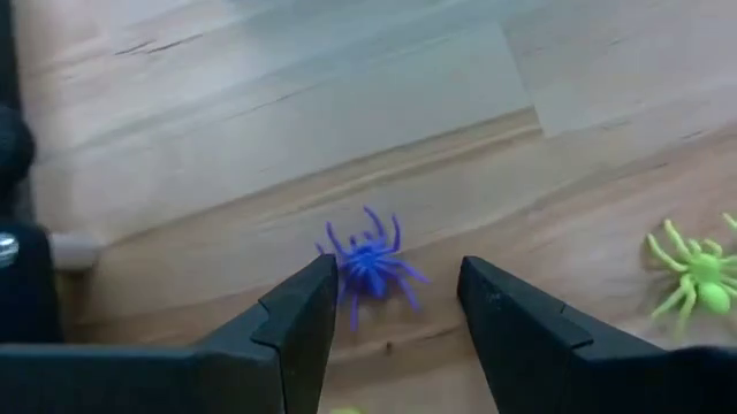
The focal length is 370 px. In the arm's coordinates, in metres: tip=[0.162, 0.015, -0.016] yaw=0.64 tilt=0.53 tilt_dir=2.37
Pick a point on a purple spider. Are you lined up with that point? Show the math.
Purple spider: pixel (371, 265)
Spot straight below the gripper: (405, 274)
Error right in the image ≈ -0.010 m
Error up in the image ≈ 0.003 m
Image right, in the arm's axes = (cos(yaw), sin(yaw)) = (cos(0.64), sin(0.64)) = (0.802, 0.597)
Image up, in the arm's axes = (-sin(yaw), cos(yaw)) = (-0.597, 0.802)
Move = error right · image right + error up · image up = -0.010 · (0.802, 0.597) + 0.003 · (-0.597, 0.802) = (-0.010, -0.004) m
New position = tip + move = (0.162, 0.015) + (-0.010, -0.004) = (0.152, 0.011) m
Length of the move = √((-0.010)² + (-0.004)²) = 0.011 m
Lined up (within 0.02 m)? 0.011 < 0.02, so yes
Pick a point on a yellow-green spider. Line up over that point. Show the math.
Yellow-green spider: pixel (697, 276)
Spot straight below the gripper: (405, 274)
Error right in the image ≈ 0.080 m
Error up in the image ≈ -0.001 m
Image right, in the arm's axes = (cos(yaw), sin(yaw)) = (cos(0.64), sin(0.64)) = (0.802, 0.597)
Image up, in the arm's axes = (-sin(yaw), cos(yaw)) = (-0.597, 0.802)
Move = error right · image right + error up · image up = 0.080 · (0.802, 0.597) + (-0.001) · (-0.597, 0.802) = (0.065, 0.047) m
New position = tip + move = (0.162, 0.015) + (0.065, 0.047) = (0.227, 0.062) m
Length of the move = √(0.065² + 0.047²) = 0.080 m
Lined up before moving (within 0.02 m)? 0.080 ≥ 0.02, so no
